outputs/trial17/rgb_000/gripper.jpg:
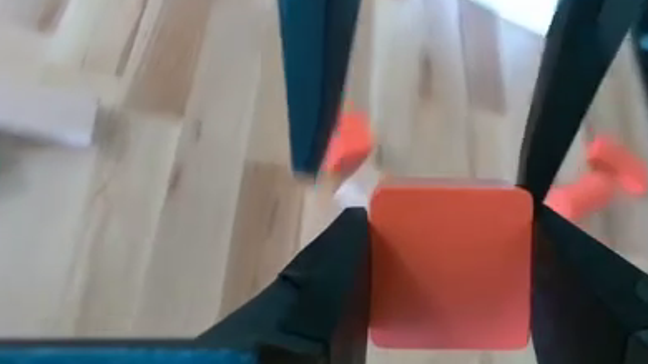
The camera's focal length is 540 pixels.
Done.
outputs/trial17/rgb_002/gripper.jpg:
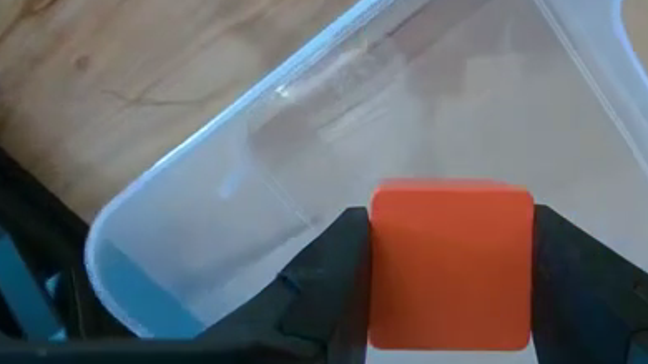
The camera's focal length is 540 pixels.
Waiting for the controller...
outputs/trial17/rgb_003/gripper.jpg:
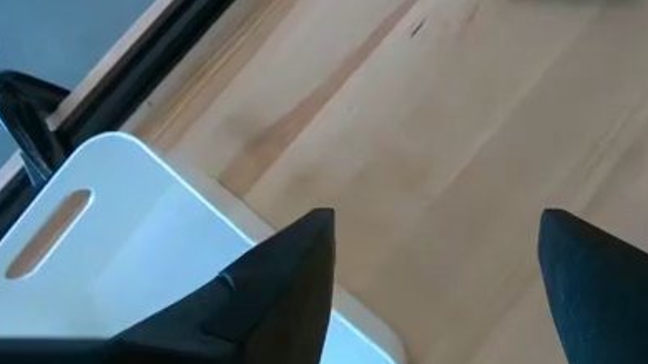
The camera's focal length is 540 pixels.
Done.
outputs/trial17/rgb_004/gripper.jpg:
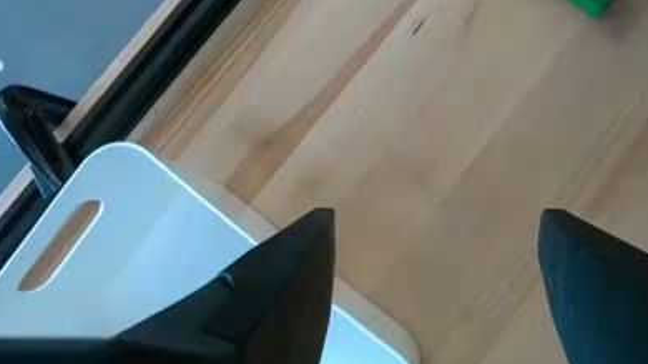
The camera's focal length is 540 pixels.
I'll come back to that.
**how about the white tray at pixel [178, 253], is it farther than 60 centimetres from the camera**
No

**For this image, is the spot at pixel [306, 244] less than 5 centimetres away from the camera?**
No

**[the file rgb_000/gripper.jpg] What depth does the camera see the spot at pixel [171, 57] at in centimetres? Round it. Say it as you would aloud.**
Forty centimetres

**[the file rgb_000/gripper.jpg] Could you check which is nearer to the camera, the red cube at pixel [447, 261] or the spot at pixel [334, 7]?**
The red cube at pixel [447, 261]

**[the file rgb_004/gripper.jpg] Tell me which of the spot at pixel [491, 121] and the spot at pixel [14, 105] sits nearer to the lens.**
The spot at pixel [491, 121]

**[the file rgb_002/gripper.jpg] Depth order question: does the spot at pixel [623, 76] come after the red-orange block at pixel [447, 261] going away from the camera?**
Yes

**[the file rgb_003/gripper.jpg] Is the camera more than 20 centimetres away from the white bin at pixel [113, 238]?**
Yes

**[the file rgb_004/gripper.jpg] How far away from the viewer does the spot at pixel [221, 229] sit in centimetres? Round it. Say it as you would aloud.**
Thirty-four centimetres

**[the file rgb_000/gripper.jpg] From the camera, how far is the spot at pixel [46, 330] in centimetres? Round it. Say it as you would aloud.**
Thirty-one centimetres

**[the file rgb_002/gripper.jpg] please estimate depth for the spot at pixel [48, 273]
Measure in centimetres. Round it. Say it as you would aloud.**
Twenty-three centimetres

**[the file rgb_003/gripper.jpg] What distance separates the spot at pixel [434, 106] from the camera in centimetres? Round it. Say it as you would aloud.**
Thirty-one centimetres

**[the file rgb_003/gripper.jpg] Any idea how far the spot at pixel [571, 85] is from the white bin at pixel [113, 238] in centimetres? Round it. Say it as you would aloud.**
Twenty-eight centimetres

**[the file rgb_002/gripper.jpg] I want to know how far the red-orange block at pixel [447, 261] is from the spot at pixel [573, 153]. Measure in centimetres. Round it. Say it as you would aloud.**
Twelve centimetres

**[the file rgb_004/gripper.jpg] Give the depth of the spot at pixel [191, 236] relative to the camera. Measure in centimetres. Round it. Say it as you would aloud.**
Thirty-four centimetres

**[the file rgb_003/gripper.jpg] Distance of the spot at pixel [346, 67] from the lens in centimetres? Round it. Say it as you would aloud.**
Thirty-three centimetres

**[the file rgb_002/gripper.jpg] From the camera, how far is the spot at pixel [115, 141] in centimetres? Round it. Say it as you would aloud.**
Twenty-two centimetres

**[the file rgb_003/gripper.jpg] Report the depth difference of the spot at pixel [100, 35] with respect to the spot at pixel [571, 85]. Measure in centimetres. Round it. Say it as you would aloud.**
One hundred thirteen centimetres

